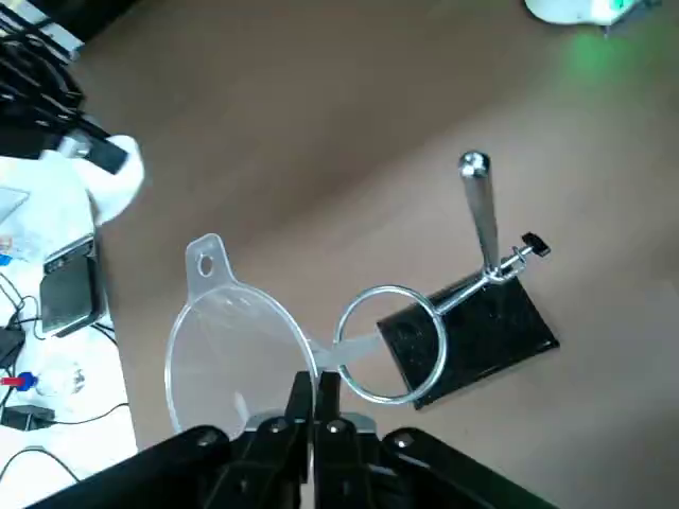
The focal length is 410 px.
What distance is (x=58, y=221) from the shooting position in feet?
3.087

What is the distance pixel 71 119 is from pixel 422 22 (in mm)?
635

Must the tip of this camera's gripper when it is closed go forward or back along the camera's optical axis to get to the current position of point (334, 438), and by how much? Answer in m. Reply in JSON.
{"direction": "back", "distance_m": 0.052}

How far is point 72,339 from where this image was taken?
0.846 metres

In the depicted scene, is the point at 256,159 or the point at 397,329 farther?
the point at 256,159

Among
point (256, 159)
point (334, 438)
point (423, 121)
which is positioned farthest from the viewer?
point (256, 159)

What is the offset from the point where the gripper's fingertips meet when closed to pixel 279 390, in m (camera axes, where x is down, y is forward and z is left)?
(0.022, 0.072, 0.026)

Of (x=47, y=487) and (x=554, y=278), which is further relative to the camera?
(x=47, y=487)

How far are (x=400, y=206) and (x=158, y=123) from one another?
1.948ft

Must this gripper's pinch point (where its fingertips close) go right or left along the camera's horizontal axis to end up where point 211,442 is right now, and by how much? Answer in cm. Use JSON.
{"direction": "left", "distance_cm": 2.4}

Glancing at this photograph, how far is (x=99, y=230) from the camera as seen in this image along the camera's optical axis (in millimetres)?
890

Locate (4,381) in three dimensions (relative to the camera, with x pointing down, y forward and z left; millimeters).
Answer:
(255, 862, 711)

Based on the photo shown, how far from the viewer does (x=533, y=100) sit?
0.617 metres

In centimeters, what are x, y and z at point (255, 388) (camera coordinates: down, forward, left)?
(7.1, 22.9, 4.8)

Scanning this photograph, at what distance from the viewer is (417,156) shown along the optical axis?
2.175 ft

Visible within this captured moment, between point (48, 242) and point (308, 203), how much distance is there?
25.84 inches

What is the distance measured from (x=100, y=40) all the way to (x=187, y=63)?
33.4 cm

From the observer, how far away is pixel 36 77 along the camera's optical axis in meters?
0.267

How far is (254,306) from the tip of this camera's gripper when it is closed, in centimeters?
8.1

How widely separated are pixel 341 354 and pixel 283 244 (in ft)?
1.584

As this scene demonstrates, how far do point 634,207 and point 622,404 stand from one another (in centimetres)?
25.3

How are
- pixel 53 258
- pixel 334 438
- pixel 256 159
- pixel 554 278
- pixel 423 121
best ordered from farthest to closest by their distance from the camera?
pixel 53 258 → pixel 256 159 → pixel 423 121 → pixel 554 278 → pixel 334 438

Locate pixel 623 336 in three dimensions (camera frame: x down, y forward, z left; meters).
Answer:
(0.095, 0.510, -0.352)

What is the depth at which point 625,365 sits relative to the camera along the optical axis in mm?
502

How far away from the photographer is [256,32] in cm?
85.7

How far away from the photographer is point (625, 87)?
574mm

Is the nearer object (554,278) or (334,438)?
(334,438)
